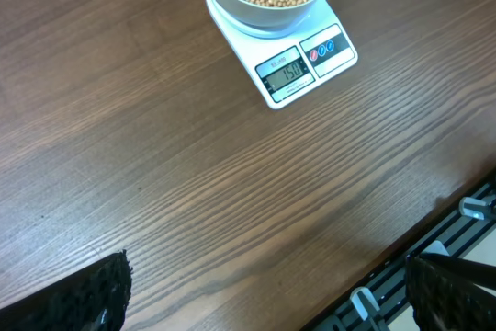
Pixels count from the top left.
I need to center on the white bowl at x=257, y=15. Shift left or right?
Left.
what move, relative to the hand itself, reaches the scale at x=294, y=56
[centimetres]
3 centimetres to the right, 3 centimetres up, 35 centimetres forward.
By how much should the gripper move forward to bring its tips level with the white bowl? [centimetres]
29 centimetres.
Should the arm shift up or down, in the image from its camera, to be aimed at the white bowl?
Up.
